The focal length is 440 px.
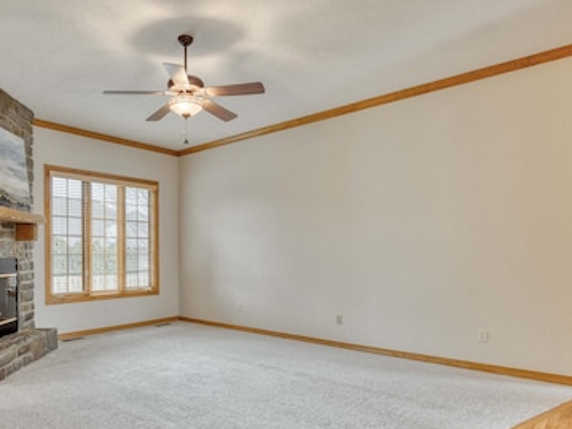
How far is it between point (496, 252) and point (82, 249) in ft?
17.1

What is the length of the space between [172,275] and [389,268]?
3785mm

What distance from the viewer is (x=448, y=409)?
3463mm

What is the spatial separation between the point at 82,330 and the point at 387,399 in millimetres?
4317

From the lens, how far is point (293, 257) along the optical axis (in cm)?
612

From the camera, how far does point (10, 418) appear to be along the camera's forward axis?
111 inches

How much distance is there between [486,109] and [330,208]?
1972 millimetres

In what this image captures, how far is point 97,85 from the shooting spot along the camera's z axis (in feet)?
15.0

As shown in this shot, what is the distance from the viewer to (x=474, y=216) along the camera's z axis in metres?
4.80

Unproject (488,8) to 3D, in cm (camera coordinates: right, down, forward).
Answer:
(143, -148, 364)

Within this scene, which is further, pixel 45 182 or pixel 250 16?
pixel 45 182

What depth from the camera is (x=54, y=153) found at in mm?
5749

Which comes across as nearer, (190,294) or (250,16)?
(250,16)

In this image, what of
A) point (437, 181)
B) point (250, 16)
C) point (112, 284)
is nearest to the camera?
point (250, 16)

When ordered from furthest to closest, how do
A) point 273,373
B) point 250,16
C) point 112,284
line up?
point 112,284 > point 273,373 > point 250,16

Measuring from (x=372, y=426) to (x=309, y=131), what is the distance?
398 cm

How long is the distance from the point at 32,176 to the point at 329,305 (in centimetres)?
417

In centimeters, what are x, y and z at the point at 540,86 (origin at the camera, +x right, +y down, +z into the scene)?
(226, -113, 454)

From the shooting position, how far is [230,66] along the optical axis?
434cm

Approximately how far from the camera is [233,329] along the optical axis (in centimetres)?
660

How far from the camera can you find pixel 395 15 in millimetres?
3630

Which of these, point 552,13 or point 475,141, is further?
point 475,141

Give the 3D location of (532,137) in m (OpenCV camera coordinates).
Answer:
(2.23, -0.67, 4.56)
